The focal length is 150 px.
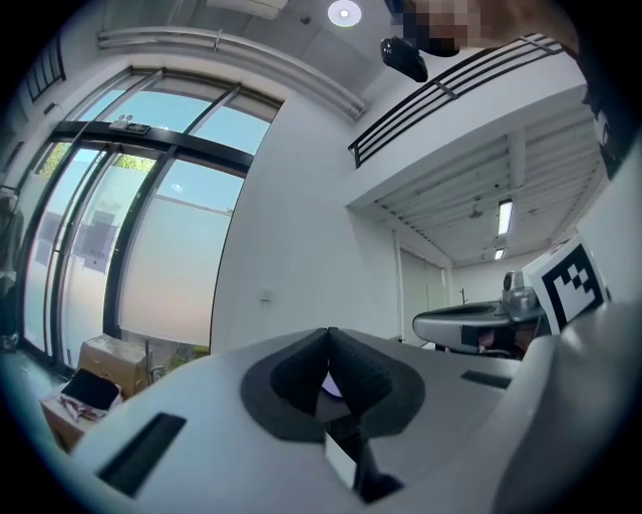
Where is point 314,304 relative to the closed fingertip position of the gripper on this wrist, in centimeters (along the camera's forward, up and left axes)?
(119.2, -38.8, 8.5)

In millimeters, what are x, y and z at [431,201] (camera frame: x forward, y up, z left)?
(1865, 790, -1591)

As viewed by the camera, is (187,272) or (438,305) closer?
(187,272)

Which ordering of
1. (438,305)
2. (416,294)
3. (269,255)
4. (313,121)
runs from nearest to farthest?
(269,255) → (313,121) → (416,294) → (438,305)

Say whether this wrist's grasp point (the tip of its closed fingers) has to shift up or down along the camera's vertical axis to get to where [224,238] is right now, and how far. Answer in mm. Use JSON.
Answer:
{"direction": "up", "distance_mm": 209}

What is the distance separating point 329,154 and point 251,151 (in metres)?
1.04

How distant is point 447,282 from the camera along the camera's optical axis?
13.869 feet

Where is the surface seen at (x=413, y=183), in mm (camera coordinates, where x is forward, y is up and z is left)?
(1619, 900, -1132)

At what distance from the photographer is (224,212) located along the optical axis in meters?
1.31

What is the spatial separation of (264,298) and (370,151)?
7.571 feet

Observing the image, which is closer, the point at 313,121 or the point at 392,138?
the point at 392,138

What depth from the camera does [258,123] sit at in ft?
5.48

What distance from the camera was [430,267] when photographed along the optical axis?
12.040 feet

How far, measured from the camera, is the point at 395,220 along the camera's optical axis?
7.866ft

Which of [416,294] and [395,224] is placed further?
[416,294]

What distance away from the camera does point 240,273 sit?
1.01m

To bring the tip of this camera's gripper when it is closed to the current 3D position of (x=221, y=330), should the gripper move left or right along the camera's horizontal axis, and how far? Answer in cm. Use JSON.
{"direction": "left", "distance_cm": 69.3}

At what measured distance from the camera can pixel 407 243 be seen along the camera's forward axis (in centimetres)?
276.5

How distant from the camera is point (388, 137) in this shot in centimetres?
162.8

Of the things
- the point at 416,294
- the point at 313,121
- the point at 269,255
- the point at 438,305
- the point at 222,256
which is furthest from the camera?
the point at 438,305

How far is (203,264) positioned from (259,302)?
24.26 inches

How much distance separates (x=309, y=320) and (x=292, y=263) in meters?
0.52

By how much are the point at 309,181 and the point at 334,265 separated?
3.151 ft

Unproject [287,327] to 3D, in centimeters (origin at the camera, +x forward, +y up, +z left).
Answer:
(112.0, -58.1, 28.5)

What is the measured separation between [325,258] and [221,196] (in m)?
1.25

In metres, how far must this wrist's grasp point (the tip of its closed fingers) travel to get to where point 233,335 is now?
1.12

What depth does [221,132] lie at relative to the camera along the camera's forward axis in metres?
1.34
